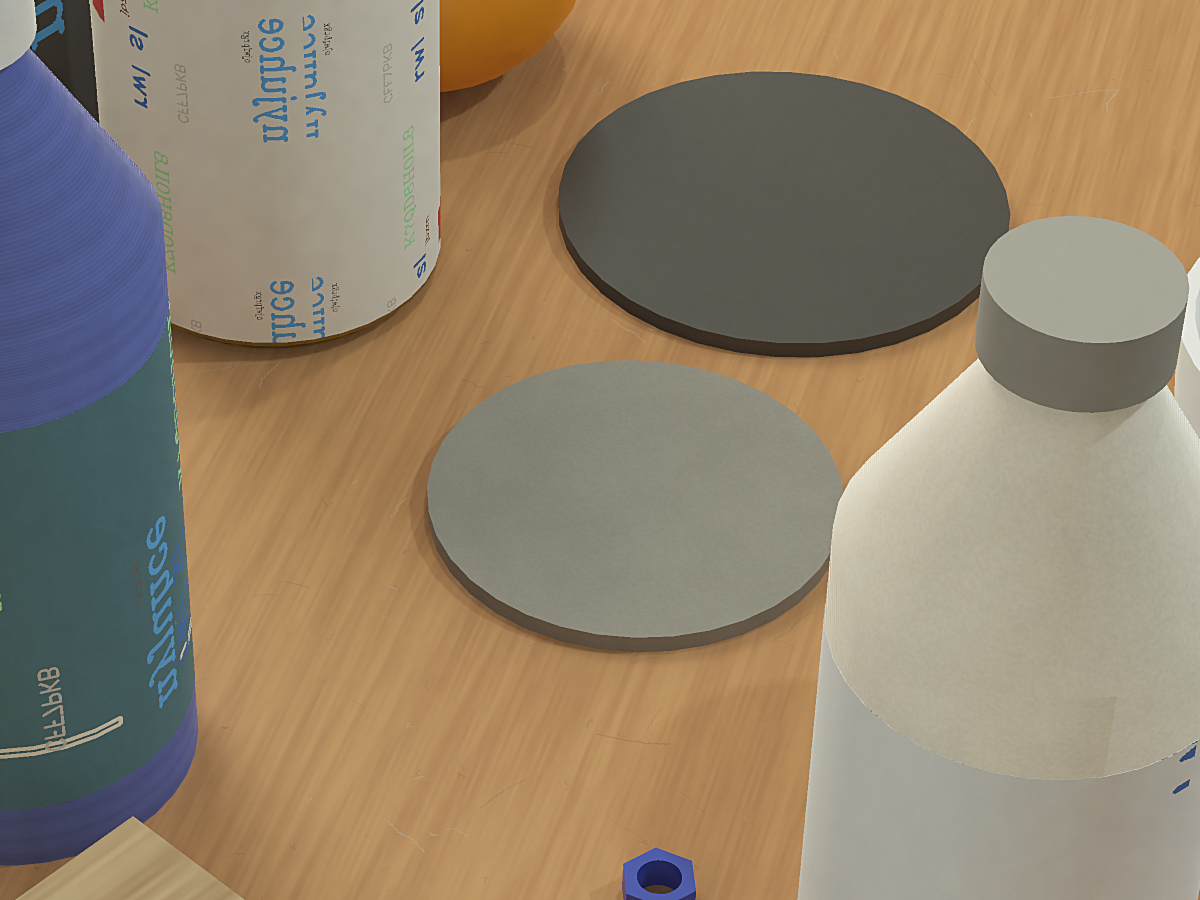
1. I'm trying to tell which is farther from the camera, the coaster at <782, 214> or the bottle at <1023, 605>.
The coaster is farther.
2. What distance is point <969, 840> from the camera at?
Somewhere near 546 millimeters.
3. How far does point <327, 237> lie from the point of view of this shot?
It's about 750 millimeters away.
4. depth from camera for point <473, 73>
Around 823 millimeters.
